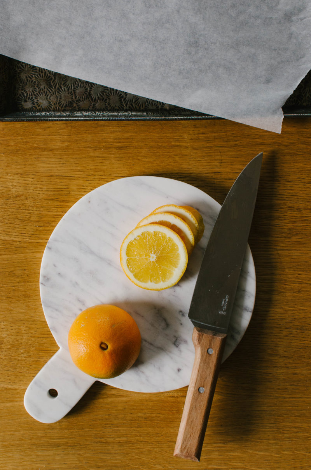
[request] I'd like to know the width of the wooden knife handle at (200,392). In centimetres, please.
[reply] ~2.6 cm.
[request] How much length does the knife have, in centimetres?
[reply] ~32.8 cm.
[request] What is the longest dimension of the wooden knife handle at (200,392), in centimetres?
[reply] ~13.2 cm.
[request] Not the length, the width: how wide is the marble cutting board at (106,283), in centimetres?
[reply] ~23.2 cm.
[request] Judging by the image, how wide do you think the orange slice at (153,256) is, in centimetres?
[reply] ~6.9 cm.
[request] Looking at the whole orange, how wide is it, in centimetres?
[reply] ~7.1 cm.
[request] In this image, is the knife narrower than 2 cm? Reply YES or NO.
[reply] NO.
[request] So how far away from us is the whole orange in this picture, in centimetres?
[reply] ~37.2 cm.
